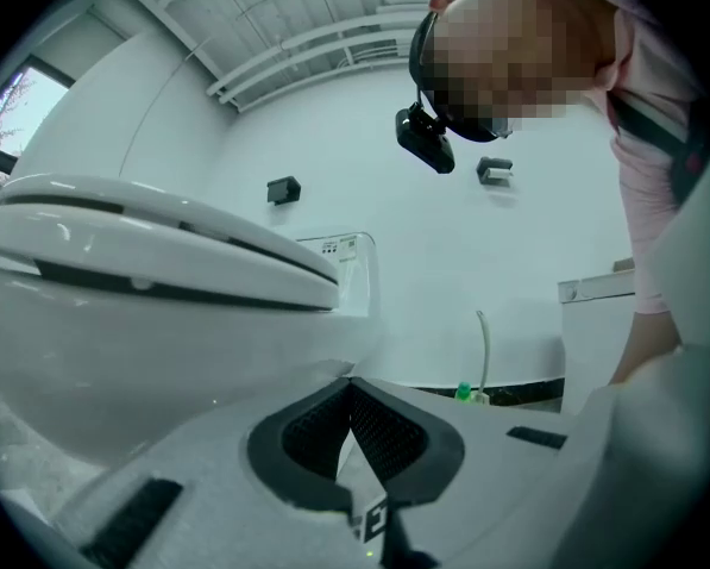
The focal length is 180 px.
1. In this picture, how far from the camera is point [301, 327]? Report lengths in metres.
0.149
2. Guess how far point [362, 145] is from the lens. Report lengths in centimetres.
91.9
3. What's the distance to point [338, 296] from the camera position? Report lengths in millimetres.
250
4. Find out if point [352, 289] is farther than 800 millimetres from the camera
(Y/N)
N.
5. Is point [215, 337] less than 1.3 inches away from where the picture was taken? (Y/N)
N.
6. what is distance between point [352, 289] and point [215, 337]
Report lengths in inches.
13.9
